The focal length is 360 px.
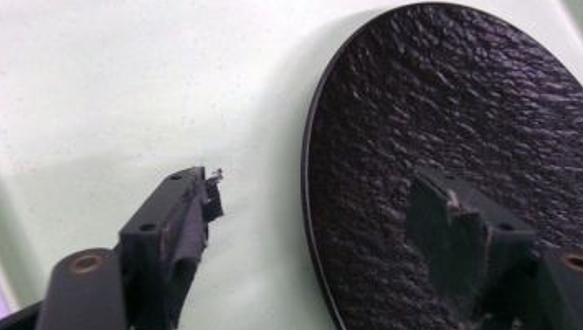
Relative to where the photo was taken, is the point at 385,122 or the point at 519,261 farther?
the point at 385,122

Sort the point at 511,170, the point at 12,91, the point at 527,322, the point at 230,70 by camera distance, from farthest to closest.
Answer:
the point at 511,170 > the point at 230,70 > the point at 12,91 > the point at 527,322

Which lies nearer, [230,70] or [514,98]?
[230,70]

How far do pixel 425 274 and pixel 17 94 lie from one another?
0.573 feet

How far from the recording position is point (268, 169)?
158 mm

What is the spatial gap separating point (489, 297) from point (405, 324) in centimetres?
8.1

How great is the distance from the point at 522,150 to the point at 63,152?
22.6 cm

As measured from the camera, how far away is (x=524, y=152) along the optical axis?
203 mm

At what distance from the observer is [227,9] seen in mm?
170

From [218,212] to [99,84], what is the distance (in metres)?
0.069

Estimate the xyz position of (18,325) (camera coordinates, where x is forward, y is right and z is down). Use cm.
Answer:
(5.6, -4.4, 2.6)

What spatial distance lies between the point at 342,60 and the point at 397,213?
7.3cm

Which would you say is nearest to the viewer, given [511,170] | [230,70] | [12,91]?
[12,91]

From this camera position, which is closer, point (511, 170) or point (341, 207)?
point (341, 207)

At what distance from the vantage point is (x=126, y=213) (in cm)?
13.2

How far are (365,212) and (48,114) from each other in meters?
0.130

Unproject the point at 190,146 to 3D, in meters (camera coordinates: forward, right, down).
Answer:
(0.148, -0.042, -0.008)

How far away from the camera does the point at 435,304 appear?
148mm

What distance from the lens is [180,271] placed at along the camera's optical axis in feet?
0.249

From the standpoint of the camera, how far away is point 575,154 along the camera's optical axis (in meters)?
0.210

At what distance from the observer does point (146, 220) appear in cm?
7.0

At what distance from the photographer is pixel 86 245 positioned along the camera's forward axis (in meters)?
0.125

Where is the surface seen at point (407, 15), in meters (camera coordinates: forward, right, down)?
(0.182, 0.058, -0.075)
